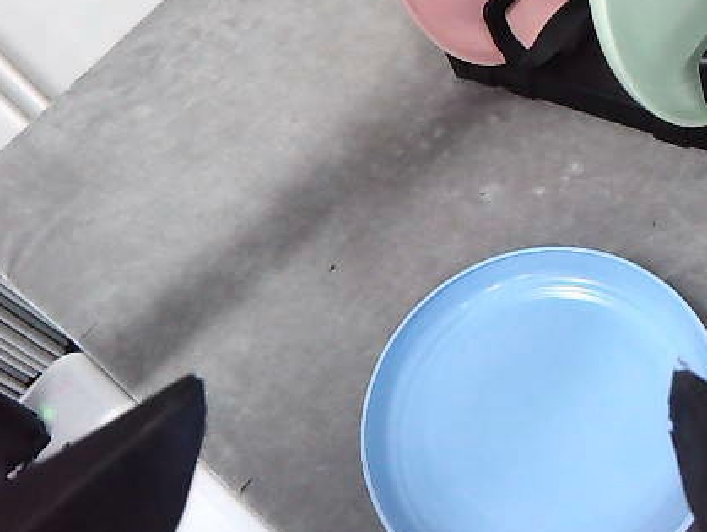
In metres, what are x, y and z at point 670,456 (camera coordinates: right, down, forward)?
(0.160, 0.097, 0.377)

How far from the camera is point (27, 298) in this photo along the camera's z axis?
0.70 meters

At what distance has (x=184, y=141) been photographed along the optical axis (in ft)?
2.41

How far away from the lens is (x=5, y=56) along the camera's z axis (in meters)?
1.51

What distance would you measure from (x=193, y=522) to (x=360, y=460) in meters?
0.12

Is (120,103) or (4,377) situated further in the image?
(4,377)

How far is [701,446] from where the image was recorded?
0.347ft

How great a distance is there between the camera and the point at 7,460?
0.56 m

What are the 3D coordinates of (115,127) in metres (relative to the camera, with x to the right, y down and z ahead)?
(-0.241, -0.142, 0.802)

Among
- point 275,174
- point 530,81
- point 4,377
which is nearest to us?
point 530,81

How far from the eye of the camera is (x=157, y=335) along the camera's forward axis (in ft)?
1.98

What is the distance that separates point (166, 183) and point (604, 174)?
0.40 metres

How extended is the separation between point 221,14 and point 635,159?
526 mm

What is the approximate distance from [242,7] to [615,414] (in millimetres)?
622

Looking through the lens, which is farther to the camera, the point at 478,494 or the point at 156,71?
the point at 156,71

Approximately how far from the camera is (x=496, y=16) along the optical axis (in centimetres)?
54.6

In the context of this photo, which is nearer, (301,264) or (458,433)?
(458,433)

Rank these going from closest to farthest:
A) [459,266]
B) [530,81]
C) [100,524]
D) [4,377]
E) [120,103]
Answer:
1. [100,524]
2. [459,266]
3. [530,81]
4. [120,103]
5. [4,377]

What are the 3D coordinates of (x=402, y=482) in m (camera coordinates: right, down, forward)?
(0.028, 0.120, 0.431)

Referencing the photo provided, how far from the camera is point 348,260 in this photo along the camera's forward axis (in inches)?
22.03

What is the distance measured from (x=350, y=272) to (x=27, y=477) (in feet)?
1.50

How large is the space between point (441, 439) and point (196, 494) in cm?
17.1

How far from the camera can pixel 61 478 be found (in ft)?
0.31
